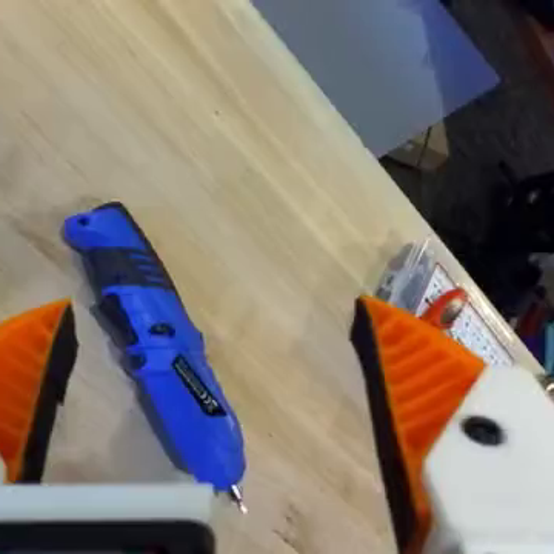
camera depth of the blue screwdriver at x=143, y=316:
14 in.
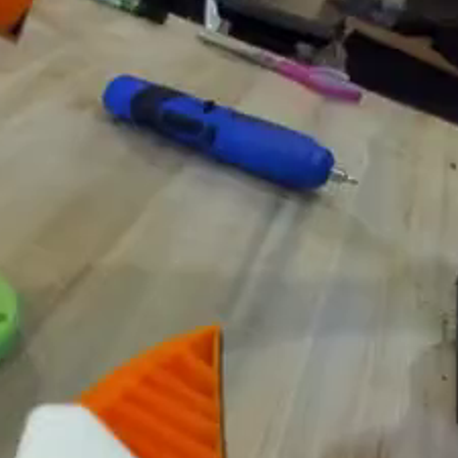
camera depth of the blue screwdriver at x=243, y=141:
24 in.
